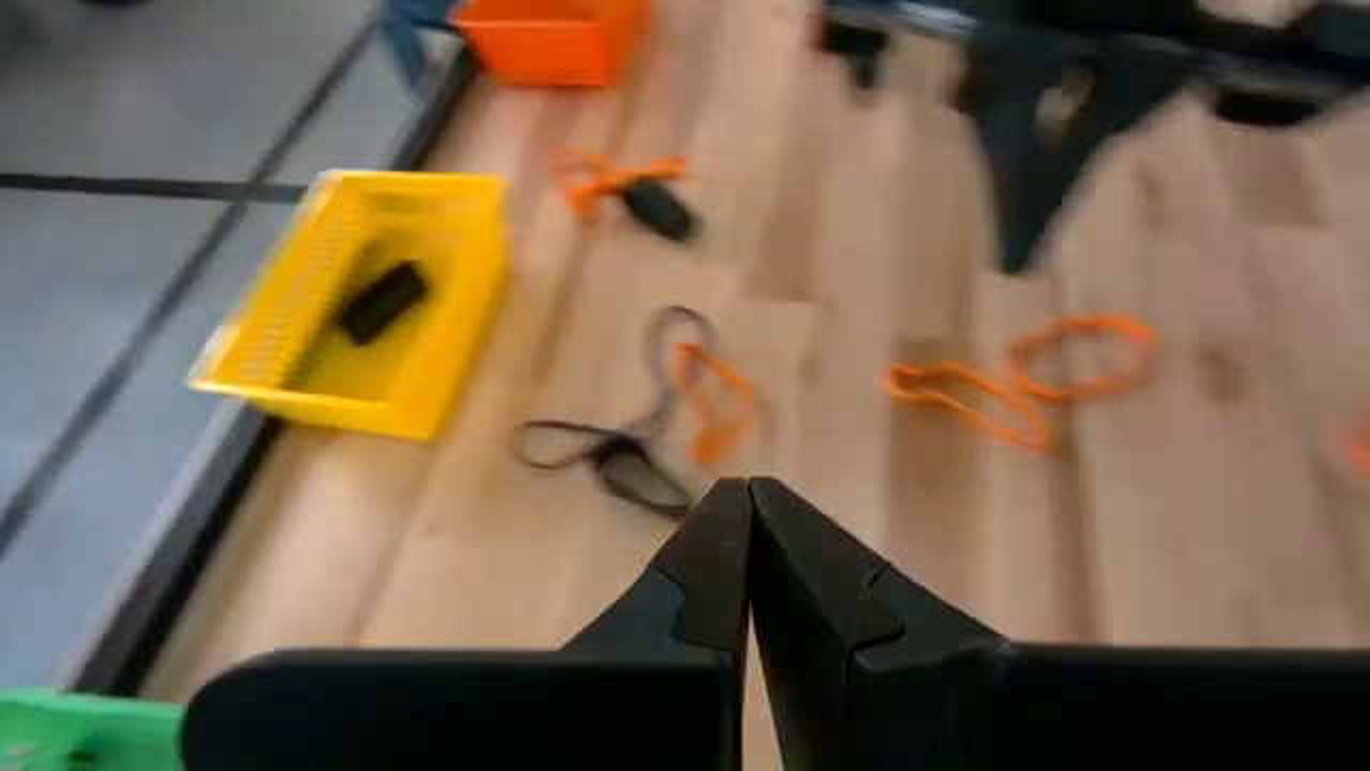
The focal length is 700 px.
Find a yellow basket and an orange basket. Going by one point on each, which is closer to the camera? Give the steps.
Yellow basket: pixel (377, 217), depth ~ 41.8 cm
Orange basket: pixel (549, 41), depth ~ 48.1 cm
Depths: 41.8 < 48.1
Answer: yellow basket
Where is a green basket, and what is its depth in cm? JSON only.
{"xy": [69, 731], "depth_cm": 27.1}
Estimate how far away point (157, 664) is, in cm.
31.6
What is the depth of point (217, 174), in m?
1.985
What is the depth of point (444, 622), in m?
0.311
